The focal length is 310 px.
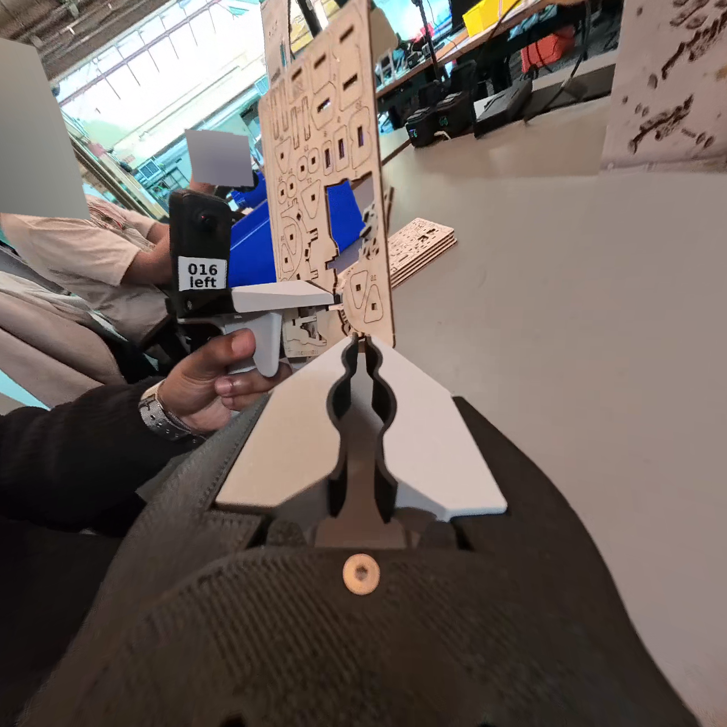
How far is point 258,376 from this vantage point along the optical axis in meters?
0.23

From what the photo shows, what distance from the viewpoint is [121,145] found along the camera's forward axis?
482.3 centimetres

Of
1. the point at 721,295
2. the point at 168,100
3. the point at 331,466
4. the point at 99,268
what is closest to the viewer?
the point at 331,466

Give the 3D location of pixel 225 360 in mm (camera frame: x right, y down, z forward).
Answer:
(-92, -2, 204)

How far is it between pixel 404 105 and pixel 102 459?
142.57 inches

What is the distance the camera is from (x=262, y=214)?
58.0cm

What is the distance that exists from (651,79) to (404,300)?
24.5 centimetres

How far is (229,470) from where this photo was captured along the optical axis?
7.1 centimetres

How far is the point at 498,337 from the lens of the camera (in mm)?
220

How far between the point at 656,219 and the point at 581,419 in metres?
0.17

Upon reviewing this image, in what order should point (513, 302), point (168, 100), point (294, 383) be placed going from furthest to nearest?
1. point (168, 100)
2. point (513, 302)
3. point (294, 383)

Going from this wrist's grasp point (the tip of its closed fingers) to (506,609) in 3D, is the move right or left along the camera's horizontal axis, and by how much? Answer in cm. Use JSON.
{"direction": "right", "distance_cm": 2.2}

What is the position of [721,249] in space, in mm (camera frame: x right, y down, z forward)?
(210, -67, 179)

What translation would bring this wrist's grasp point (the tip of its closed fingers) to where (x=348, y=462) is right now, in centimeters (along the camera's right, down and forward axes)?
(-1.0, 8.4, 6.1)

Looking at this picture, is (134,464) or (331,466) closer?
(331,466)

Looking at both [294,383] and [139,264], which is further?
[139,264]

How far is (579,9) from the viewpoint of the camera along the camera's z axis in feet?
4.22

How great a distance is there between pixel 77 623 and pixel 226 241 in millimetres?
291

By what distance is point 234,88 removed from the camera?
499.8 centimetres

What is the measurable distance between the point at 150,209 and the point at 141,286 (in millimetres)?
5276

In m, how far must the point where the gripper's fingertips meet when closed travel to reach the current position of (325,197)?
0.08

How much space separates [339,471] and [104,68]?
703.5cm

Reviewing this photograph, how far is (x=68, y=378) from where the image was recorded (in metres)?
0.83

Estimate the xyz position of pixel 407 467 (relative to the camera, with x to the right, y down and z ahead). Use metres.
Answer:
(0.010, 0.025, 0.072)

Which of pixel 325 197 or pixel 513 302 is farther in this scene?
pixel 513 302

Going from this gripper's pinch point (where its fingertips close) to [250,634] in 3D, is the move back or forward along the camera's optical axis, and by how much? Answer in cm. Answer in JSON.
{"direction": "back", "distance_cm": 10.9}

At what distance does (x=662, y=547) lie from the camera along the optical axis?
115mm
